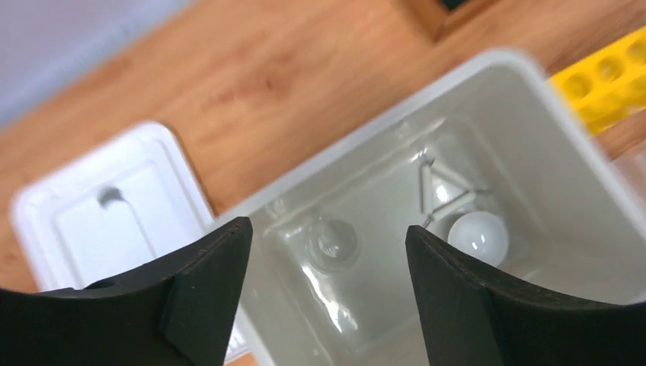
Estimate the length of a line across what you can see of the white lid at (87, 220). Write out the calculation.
True size ≈ 23.0 cm
Edge pixels: (24, 250), (192, 171)
Size in pixels = sqrt((192 - 24)^2 + (250 - 171)^2) = 186 px
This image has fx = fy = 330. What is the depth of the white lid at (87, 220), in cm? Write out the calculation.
Depth = focal length * true size / size in pixels = 330 * 23.0 / 186 = 40.8 cm
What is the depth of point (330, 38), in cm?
39.2
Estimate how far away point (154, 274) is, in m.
0.082
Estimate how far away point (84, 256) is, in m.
0.389
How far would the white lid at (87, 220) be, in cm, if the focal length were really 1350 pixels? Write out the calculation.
Depth = focal length * true size / size in pixels = 1350 * 23.0 / 186 = 166.9 cm
